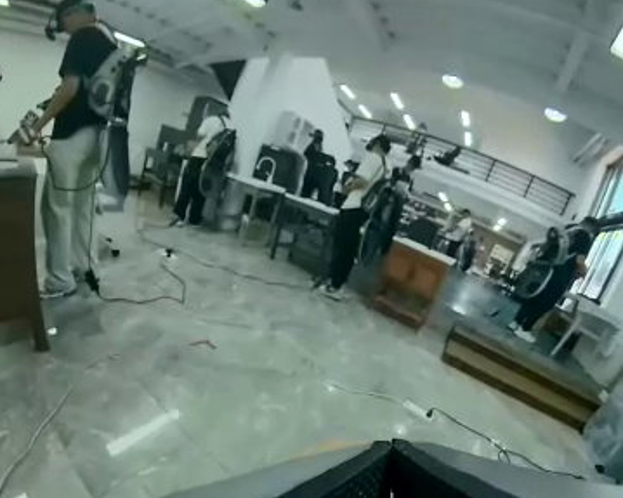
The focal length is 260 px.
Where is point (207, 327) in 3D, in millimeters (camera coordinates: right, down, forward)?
(-618, 427, 1502)

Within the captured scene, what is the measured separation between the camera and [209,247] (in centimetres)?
287.9

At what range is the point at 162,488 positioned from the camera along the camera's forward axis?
1.902 ft

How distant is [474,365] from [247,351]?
1.703 meters

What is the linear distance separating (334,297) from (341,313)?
32.1 centimetres

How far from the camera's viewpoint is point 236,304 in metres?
1.856

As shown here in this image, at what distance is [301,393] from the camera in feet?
3.807

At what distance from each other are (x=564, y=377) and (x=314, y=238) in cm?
313.1

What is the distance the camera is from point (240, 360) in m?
1.292

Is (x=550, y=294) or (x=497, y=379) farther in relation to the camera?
(x=550, y=294)

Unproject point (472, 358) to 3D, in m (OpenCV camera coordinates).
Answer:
(1.328, 0.883, 1.781)

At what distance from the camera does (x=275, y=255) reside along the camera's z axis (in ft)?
10.733

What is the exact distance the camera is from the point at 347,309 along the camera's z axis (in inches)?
91.52

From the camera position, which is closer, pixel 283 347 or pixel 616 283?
pixel 283 347

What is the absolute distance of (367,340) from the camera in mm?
1847

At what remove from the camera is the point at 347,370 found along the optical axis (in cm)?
142.9

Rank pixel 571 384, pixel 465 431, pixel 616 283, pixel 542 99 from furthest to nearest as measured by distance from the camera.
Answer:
1. pixel 616 283
2. pixel 542 99
3. pixel 571 384
4. pixel 465 431

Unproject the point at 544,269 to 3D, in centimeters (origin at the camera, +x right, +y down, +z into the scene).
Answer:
(223.5, 9.0, 195.2)

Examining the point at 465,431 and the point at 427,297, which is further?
the point at 427,297

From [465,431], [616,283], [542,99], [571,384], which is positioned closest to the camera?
[465,431]

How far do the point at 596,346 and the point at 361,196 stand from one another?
304.8 cm

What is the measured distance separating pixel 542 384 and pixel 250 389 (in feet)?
7.838

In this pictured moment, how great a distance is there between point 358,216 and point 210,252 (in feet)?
4.930
